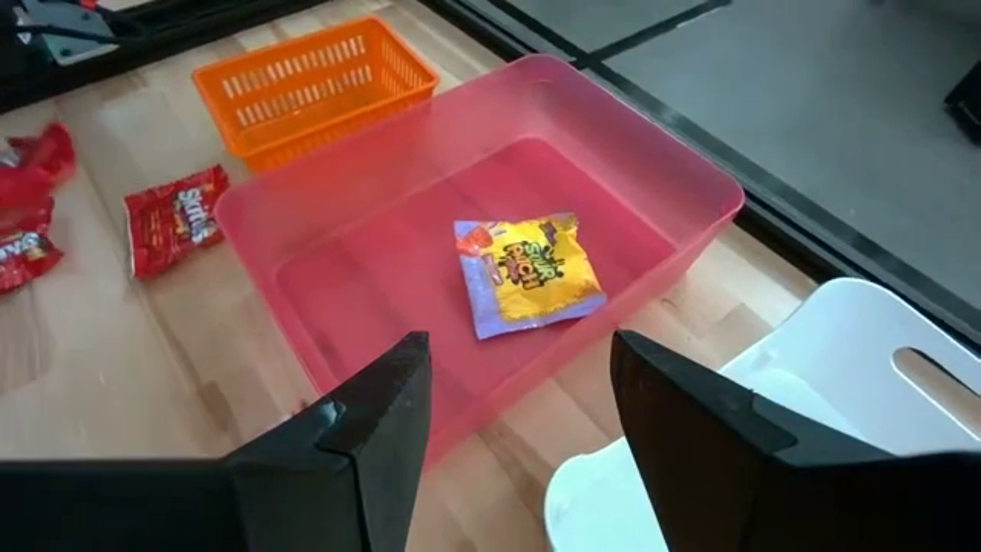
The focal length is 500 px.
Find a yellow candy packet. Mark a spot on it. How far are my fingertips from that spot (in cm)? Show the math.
Where the fingertips would meet: pixel (536, 358), depth ~ 10.9 cm
Yellow candy packet: pixel (532, 282), depth ~ 31.1 cm
Forward = object depth - fingertip depth = 31.1 - 10.9 = 20.2 cm
Right of the fingertips ~ 1.7 cm
Down from the fingertips ~ -1.2 cm
Straight-line distance = sqrt(forward**2 + right**2 + down**2) = sqrt(20.2**2 + 1.7**2 + (-1.2)**2) = 20.3 cm
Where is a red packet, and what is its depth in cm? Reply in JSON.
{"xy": [172, 223], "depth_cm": 34.3}
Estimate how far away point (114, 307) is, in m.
0.31
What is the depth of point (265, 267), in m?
0.33
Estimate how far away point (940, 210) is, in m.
1.52
